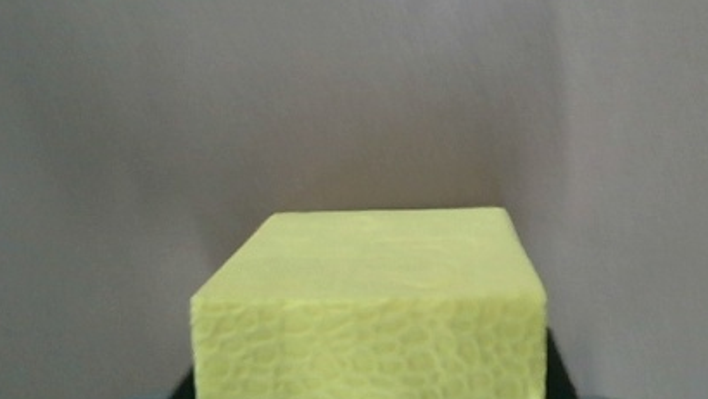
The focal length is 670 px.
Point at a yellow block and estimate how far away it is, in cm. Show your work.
Location: (372, 342)
Endpoints: (195, 371), (544, 371)
Apparent size = 544 - 195 = 349 px
Physical size ~ 5.8 cm
Distance = focal length * physical size / apparent size = 670 * 5.8 / 349 = 11.1 cm
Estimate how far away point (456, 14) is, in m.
0.17
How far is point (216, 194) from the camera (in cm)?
17.4
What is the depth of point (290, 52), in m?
0.17
